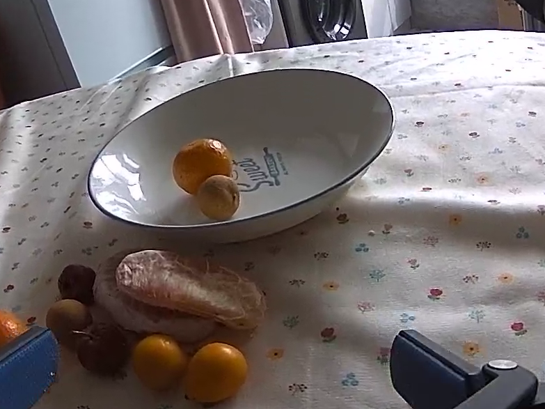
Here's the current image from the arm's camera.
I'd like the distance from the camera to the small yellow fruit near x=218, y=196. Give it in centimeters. Roughly 30.9cm.
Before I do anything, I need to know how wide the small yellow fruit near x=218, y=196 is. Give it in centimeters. It measures about 2.7cm.
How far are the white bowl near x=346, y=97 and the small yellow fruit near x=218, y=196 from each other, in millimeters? Just about 129mm.
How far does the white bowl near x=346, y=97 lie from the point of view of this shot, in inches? About 14.3in.
